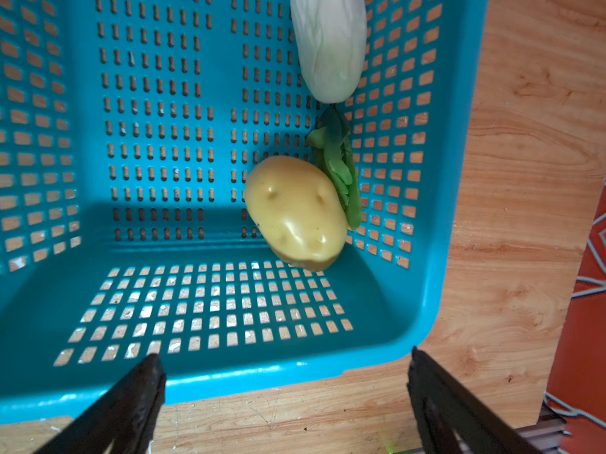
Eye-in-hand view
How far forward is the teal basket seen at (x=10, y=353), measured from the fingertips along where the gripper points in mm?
24 mm
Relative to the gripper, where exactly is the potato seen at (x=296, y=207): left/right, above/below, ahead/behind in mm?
right 9 mm / up 13 mm / forward 103 mm
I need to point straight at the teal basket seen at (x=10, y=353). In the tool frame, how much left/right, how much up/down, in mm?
left 135 mm / down 24 mm
